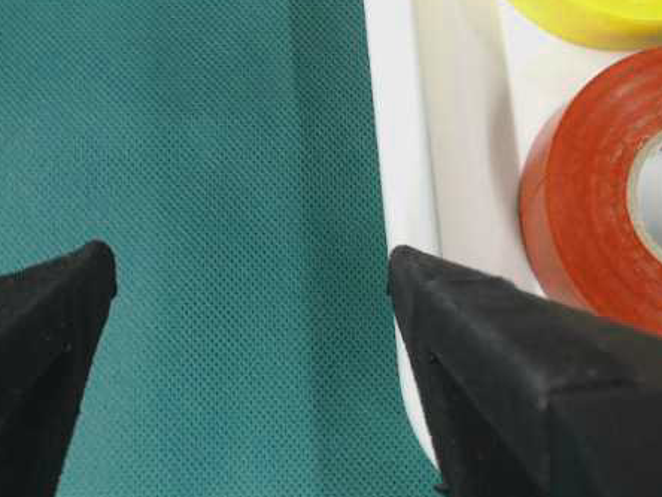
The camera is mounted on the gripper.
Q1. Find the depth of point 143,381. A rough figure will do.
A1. 22 cm

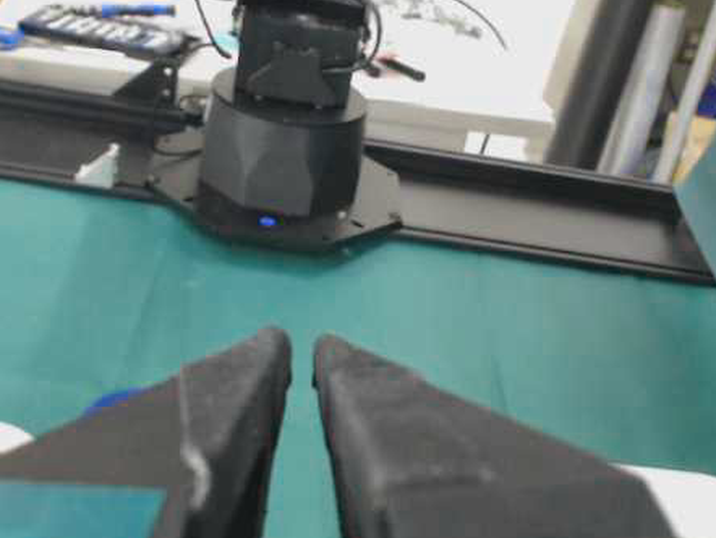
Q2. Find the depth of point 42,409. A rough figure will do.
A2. 58 cm

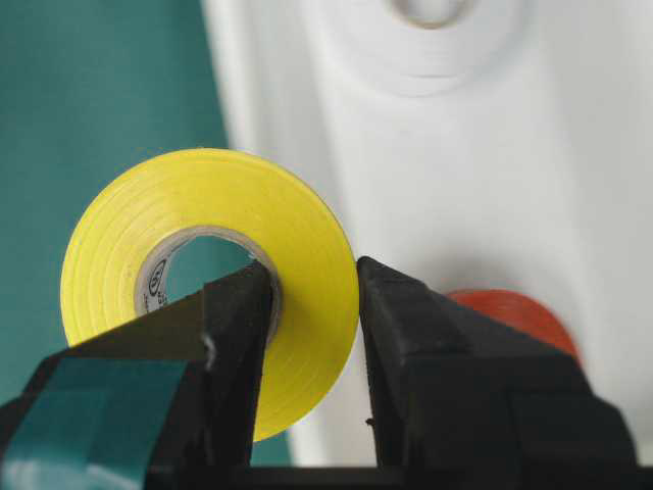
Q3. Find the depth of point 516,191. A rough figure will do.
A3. 27 cm

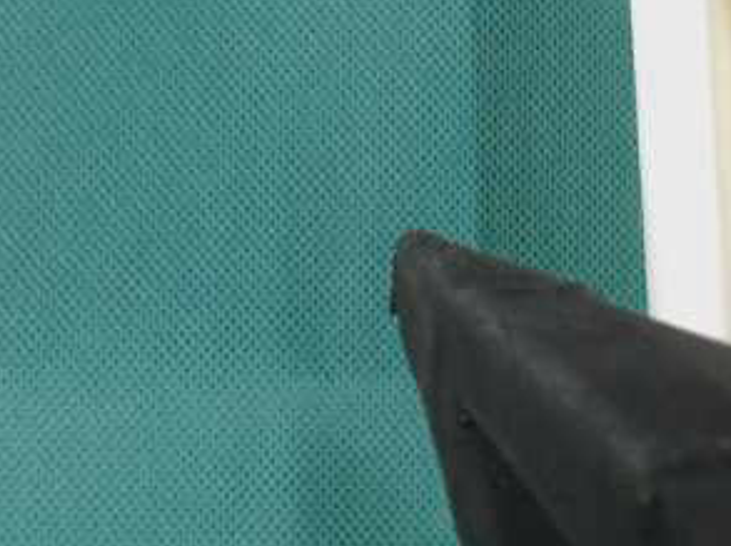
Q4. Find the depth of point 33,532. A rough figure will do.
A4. 24 cm

